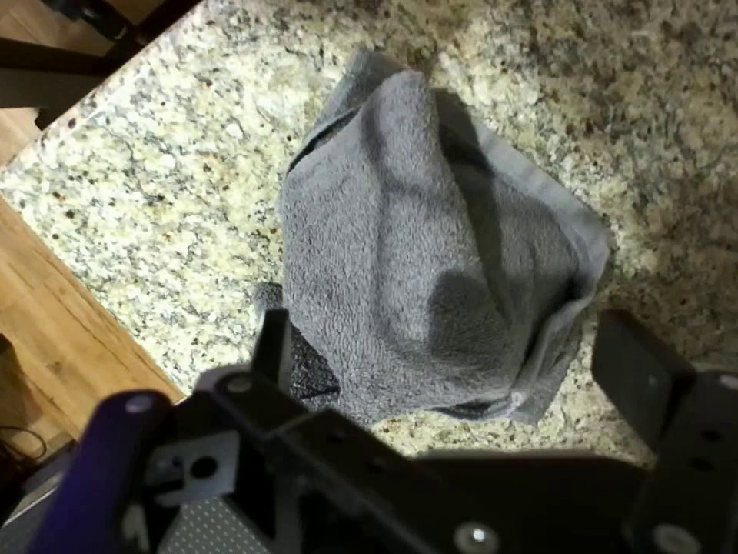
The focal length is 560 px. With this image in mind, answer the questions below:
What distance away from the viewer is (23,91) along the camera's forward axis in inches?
29.27

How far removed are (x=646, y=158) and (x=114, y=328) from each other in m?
1.281

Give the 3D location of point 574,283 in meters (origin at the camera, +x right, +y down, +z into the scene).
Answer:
(0.156, 0.005, 0.437)

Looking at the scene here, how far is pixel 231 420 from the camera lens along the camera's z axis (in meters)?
0.106

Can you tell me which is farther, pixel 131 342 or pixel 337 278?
pixel 131 342

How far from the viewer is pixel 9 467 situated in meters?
1.472

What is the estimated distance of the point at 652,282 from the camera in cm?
50.1

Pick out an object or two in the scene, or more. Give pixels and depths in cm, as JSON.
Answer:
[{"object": "towel", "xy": [400, 254], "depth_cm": 30.9}]

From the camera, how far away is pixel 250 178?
0.439m

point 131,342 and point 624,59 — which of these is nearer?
point 624,59

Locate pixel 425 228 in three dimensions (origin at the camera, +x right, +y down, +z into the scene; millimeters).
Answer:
(30, -27, 309)

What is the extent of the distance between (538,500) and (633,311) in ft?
1.530

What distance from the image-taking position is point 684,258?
498mm

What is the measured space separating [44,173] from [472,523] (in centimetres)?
45.0

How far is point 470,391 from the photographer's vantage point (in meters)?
0.313

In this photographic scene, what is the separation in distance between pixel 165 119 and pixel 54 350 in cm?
120.2

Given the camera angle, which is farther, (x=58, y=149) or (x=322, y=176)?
(x=58, y=149)

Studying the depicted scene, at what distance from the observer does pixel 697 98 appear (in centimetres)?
45.9
